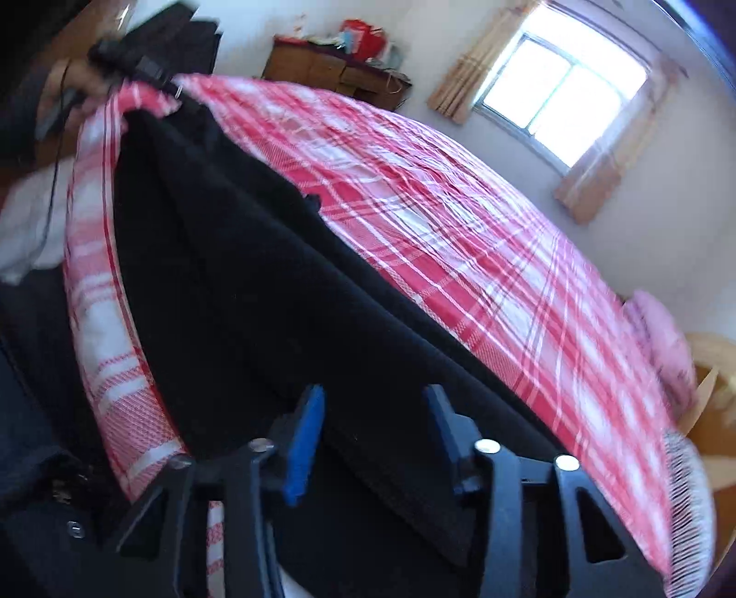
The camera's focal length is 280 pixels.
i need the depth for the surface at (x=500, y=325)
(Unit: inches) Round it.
Roughly 10 in.
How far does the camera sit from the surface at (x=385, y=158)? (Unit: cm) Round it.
Roughly 44 cm.
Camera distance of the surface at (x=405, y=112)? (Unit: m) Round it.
Roughly 2.11 m.
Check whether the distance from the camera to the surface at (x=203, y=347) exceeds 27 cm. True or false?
False.
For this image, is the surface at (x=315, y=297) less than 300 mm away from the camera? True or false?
True.
